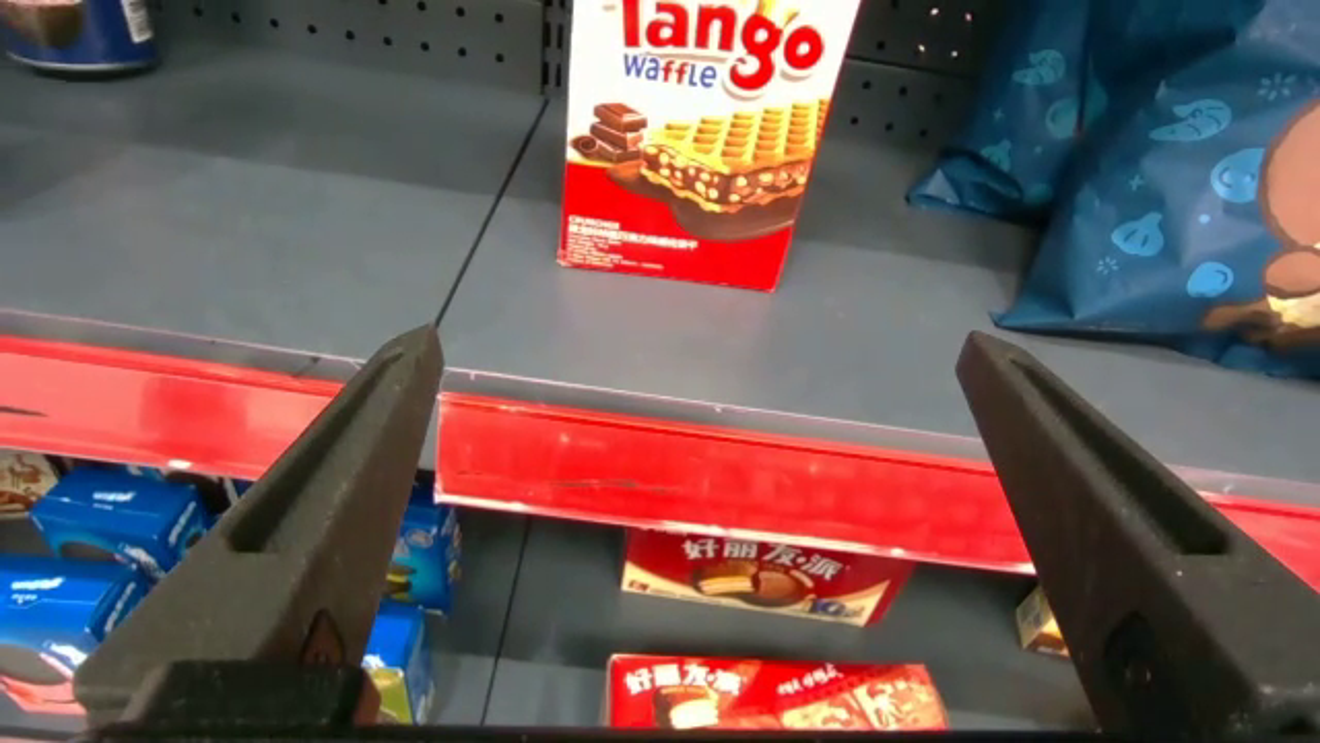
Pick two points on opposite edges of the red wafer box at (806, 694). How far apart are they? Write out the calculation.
Real span ≈ 25.9 cm
Edge pixels: (607, 691), (937, 696)
Span in the image = √((937 − 607)² + (696 − 691)²) = 330 px
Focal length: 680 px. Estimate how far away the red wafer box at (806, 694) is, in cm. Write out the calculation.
Distance from the camera = focal length × real span ÷ span in the image = 680 × 25.9 ÷ 330 = 53.4 cm
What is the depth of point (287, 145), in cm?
36.1
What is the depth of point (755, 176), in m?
0.296
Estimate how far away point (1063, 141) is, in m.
0.396
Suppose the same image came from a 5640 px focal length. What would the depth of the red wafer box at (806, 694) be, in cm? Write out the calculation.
Distance from the camera = focal length × real span ÷ span in the image = 5640 × 25.9 ÷ 330 = 442.7 cm
